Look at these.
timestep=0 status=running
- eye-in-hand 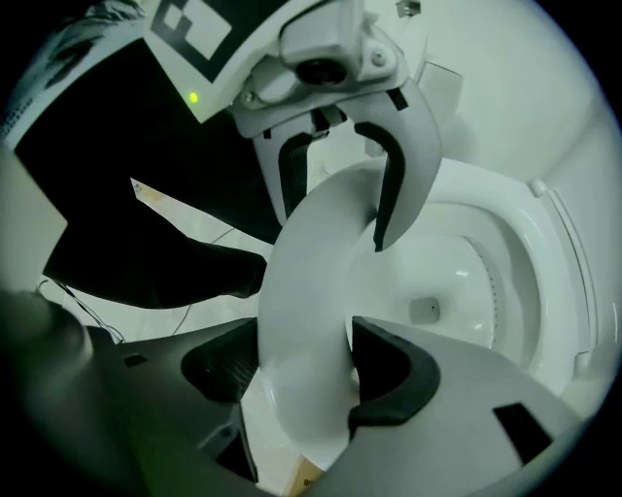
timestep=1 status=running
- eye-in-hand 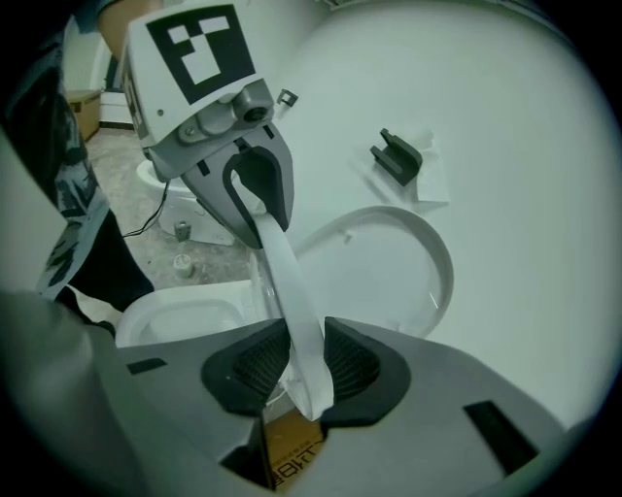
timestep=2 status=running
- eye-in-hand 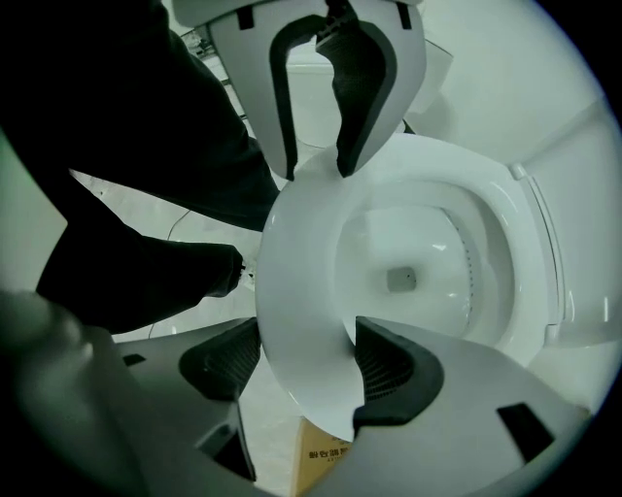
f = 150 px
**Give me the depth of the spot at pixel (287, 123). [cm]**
7.1 centimetres

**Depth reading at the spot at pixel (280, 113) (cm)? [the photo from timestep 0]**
6.6 centimetres

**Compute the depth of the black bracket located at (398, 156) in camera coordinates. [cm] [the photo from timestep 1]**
44.1 centimetres

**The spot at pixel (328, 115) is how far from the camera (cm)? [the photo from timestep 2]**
58.4 centimetres

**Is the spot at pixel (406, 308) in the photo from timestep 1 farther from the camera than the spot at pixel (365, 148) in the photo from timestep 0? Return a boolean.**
False

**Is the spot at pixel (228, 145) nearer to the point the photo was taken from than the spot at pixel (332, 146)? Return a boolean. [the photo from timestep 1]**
True

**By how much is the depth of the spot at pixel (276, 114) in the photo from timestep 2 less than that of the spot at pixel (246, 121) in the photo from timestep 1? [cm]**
2.3 centimetres

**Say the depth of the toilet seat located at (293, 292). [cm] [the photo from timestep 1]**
10.6 centimetres

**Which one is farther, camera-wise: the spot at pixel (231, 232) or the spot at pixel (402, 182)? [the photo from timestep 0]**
The spot at pixel (231, 232)

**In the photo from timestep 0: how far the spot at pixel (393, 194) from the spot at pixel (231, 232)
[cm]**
91.7 centimetres

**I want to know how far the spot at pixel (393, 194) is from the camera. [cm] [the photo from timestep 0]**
7.9 centimetres

